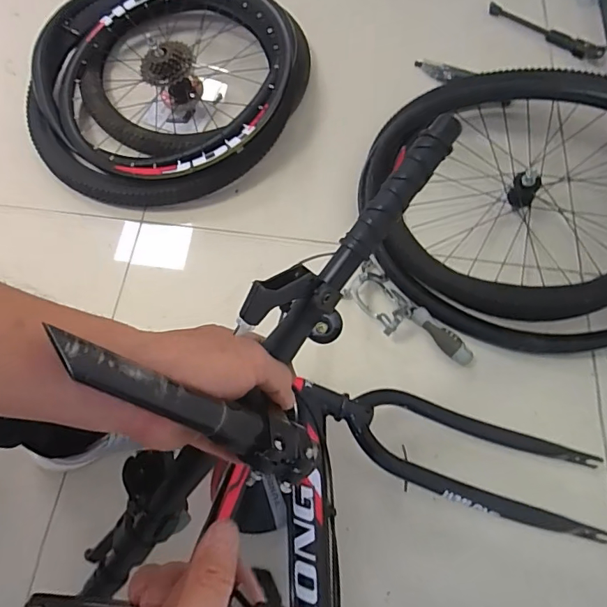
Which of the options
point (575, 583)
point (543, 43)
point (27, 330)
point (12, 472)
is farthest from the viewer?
point (543, 43)

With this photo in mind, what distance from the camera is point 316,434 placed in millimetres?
618

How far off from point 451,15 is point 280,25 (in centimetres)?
44.2

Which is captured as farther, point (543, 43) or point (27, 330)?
point (543, 43)

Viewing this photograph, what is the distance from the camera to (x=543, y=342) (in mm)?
765

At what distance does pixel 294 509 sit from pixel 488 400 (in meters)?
0.343

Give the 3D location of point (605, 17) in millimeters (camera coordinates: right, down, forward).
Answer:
(671, -640, 1047)

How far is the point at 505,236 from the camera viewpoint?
84.4 cm

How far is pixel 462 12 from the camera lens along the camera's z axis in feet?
3.459

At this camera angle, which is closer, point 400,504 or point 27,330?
point 27,330

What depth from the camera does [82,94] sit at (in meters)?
0.925

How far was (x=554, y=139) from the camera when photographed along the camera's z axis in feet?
2.704

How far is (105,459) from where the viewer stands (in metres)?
0.714

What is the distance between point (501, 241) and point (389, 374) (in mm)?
322

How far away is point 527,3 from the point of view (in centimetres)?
107.1

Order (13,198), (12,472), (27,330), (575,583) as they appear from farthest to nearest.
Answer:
(13,198), (12,472), (575,583), (27,330)

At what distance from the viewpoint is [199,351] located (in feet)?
0.958

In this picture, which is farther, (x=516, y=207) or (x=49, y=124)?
(x=49, y=124)

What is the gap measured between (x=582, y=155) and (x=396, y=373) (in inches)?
20.42

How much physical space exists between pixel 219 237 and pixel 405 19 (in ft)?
2.275

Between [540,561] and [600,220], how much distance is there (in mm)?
541

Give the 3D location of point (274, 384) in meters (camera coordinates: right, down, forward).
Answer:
(-0.021, 0.056, 0.333)

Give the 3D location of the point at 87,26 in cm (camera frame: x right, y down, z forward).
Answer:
(-46.4, -59.5, 96.8)
